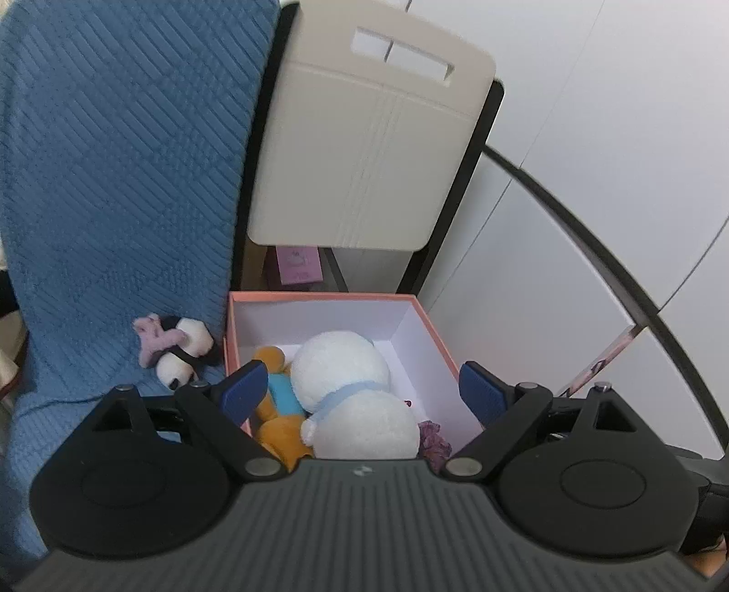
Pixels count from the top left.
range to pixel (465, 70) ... 0.41 metres
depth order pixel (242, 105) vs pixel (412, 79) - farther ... pixel (412, 79)
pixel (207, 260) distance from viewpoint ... 0.42 metres
